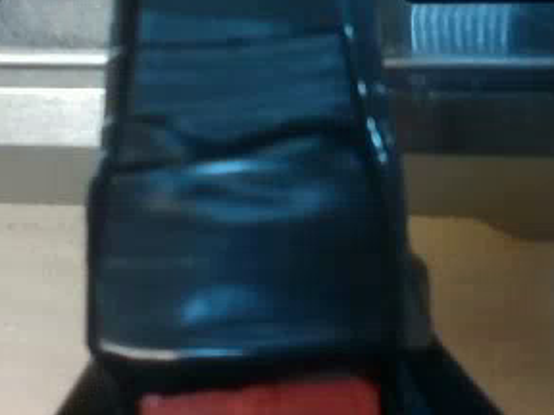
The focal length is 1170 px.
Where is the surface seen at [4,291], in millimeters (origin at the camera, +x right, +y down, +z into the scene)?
(-61, 19, 262)

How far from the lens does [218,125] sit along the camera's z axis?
0.321ft

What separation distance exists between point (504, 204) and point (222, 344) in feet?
0.461

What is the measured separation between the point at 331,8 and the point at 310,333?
2.8cm

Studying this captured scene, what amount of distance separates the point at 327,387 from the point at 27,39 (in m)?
0.135

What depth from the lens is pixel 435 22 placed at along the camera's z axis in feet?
0.664

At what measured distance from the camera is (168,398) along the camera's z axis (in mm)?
93

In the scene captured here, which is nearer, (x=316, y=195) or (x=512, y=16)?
(x=316, y=195)

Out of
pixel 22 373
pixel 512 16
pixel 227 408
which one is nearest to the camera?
pixel 227 408

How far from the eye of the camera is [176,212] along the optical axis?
0.096 m

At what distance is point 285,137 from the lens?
0.320 ft

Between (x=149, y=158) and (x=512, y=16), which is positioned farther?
(x=512, y=16)

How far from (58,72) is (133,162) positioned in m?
0.118

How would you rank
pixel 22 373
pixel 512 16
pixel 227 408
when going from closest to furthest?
pixel 227 408 → pixel 512 16 → pixel 22 373

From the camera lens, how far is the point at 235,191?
0.096 m

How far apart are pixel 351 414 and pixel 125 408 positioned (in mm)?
18

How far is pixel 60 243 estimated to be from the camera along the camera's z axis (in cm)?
26.2

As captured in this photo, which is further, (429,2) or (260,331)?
(429,2)

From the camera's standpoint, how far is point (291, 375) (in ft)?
0.307

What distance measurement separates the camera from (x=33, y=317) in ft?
0.853

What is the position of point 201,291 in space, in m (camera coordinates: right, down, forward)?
(-0.006, 0.007, 0.094)

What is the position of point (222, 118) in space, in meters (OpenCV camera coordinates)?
(-0.005, -0.008, 0.098)
